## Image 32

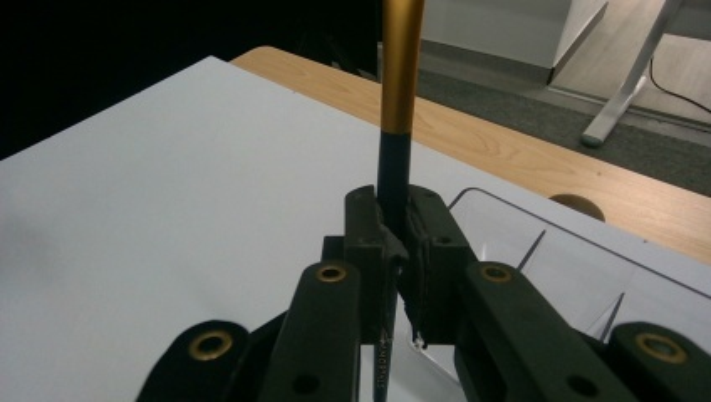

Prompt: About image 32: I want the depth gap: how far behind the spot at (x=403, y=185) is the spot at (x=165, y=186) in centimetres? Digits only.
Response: 28.1

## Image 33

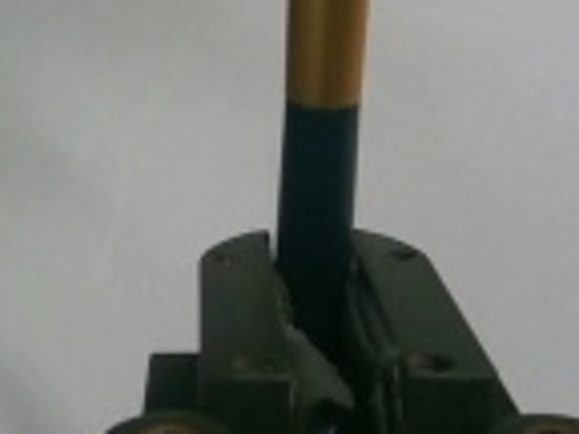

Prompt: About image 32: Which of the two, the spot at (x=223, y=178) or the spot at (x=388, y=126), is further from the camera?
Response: spot at (x=223, y=178)

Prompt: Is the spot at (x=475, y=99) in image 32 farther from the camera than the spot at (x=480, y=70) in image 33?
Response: Yes.

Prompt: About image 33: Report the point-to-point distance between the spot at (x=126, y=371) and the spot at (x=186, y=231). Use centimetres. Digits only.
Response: 4.7

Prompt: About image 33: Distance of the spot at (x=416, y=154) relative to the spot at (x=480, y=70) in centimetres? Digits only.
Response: 4.2

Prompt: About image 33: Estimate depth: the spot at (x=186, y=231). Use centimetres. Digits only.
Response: 24.9

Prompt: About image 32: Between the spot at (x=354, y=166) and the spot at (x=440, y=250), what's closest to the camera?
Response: spot at (x=440, y=250)

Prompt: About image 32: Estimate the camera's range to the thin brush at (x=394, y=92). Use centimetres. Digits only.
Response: 8.3

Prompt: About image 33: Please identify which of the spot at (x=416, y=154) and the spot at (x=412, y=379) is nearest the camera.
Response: spot at (x=412, y=379)

